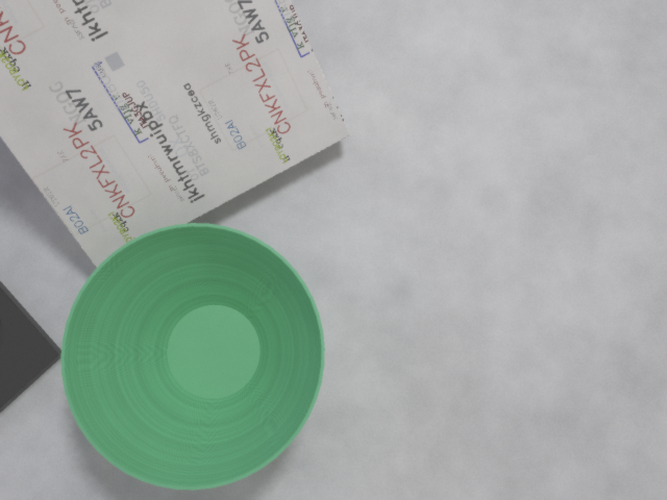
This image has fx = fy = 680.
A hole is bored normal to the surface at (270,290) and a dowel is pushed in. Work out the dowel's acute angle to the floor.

about 33 deg

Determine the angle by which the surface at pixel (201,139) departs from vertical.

about 54 deg

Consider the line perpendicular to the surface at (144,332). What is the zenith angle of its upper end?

about 53 deg

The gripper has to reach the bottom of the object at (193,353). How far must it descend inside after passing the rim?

about 5.8 cm

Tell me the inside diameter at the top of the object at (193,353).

about 12.6 cm

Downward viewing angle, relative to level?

about 82 deg

